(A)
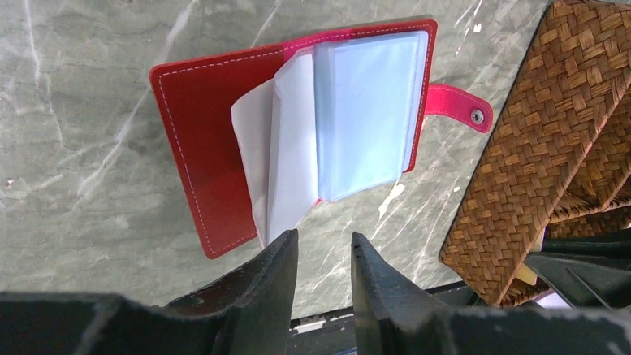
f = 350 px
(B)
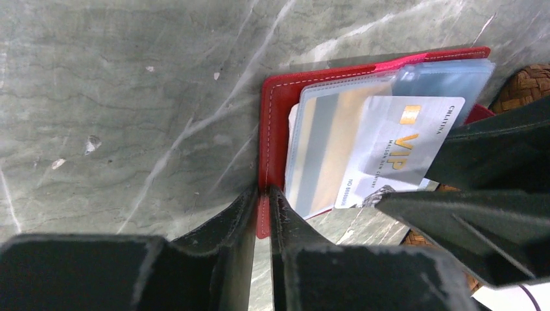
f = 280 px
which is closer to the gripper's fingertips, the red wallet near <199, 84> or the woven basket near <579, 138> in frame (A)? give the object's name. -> red wallet
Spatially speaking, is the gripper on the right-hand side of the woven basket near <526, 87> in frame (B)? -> no
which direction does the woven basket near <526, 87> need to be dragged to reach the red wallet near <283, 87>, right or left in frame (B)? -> left
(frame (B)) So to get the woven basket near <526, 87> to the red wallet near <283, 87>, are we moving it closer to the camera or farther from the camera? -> closer
